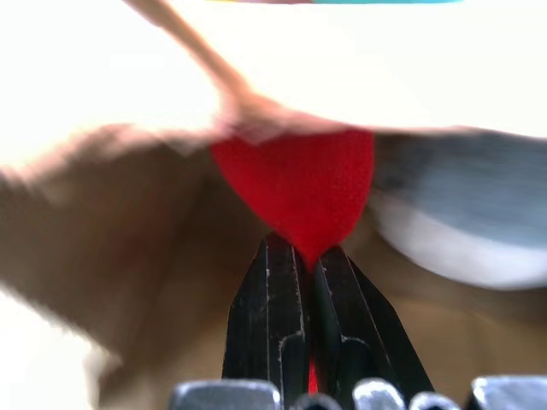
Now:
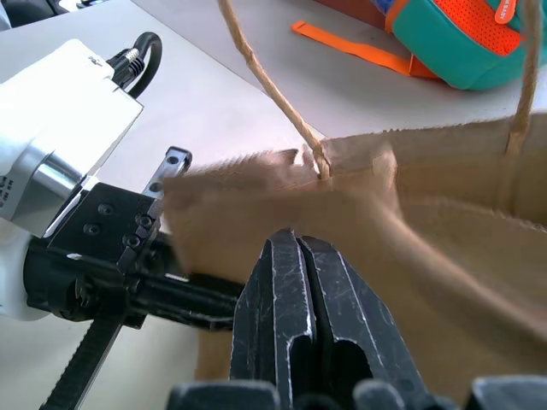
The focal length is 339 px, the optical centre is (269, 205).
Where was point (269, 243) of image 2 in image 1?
on the gripper
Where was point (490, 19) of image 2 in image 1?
out of view
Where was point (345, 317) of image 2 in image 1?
on the gripper
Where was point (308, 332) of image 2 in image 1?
on the gripper
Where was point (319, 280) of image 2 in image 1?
on the gripper
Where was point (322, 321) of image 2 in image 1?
on the gripper
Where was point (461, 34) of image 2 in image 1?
out of view
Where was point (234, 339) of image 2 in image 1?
on the gripper
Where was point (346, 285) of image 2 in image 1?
on the gripper
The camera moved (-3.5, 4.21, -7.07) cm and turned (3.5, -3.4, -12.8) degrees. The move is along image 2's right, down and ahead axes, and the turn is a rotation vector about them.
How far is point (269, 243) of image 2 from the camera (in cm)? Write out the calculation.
Match in image 1: it moves with the camera, so can't triangulate
Estimated depth ≈ 8.1 cm
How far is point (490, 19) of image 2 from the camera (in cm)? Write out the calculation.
Match in image 1: out of view, so can't triangulate
Estimated depth ≈ 28.6 cm
